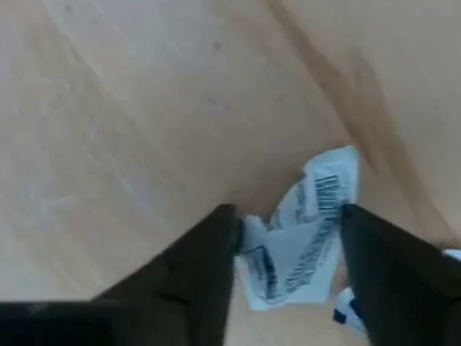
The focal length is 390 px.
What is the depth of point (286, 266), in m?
0.100
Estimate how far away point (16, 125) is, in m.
0.103
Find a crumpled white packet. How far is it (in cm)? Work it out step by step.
Location: (298, 229)
Opposite edges: (271, 306), (315, 156)
Size in pixels = √((315 − 271)² + (306 − 156)²) = 156 px
Physical size ≈ 4.1 cm
Distance = focal length × physical size / size in pixels = 390 × 4.1 / 156 = 10.2 cm
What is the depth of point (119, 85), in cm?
9.9
